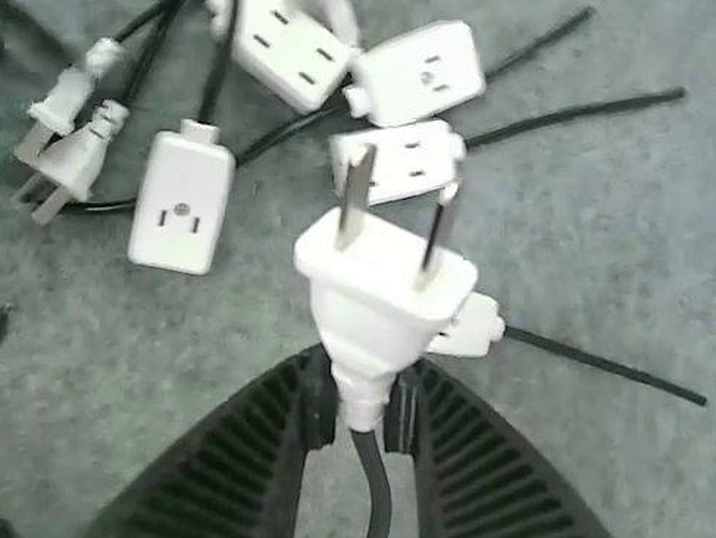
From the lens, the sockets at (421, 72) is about 10.8 inches away.
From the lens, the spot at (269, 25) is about 10.3 inches away.
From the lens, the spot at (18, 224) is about 10.3 inches away.
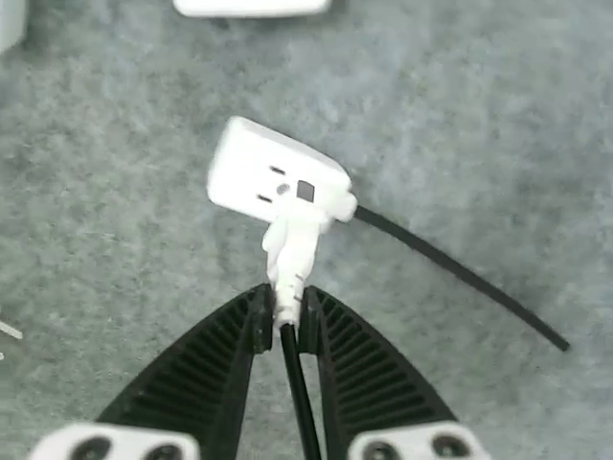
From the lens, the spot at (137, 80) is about 6.7 inches away.
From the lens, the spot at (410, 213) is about 7.7 inches away.
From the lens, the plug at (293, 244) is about 5.6 inches away.
